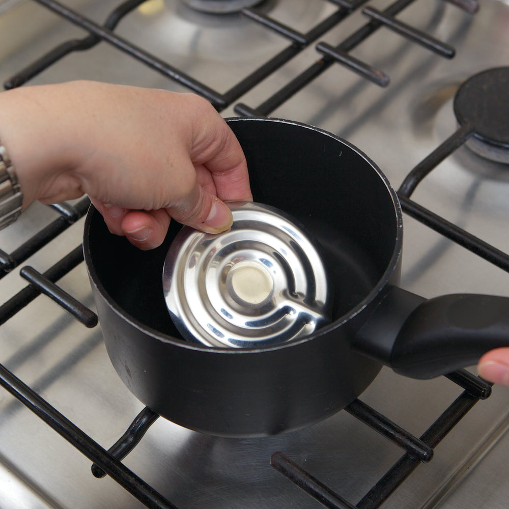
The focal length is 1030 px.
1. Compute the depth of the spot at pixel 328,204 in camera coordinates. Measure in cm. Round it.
about 66 cm
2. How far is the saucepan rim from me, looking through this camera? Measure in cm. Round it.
about 51 cm
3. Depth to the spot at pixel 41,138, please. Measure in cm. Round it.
about 55 cm
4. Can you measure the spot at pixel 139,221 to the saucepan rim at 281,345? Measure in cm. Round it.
about 14 cm
